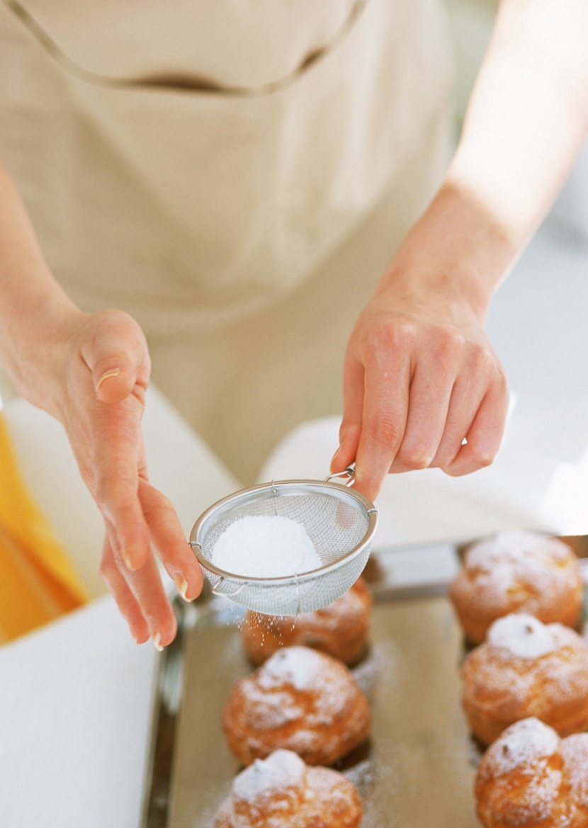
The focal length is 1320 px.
(1) Which object has the greater depth, the point at column 76, row 264 or the fine mesh sieve located at column 322, row 525?
Solution: The point at column 76, row 264.
(2) For this image, determine the depth of the point at column 462, row 194.
Solution: Around 0.62 m.
(3) How much distance separates the camera from the baked pastry located at column 297, row 708?
Solution: Around 0.61 m.
(4) What's the camera depth reading for the point at column 427, row 258?
Solution: Around 0.58 m.
(5) Checking: how far is the sieve rim located at column 278, row 491 from my camera right now?
Solution: Around 0.57 m.
(6) camera to the point at column 298, row 511 distance pls
Solution: Around 0.57 m.
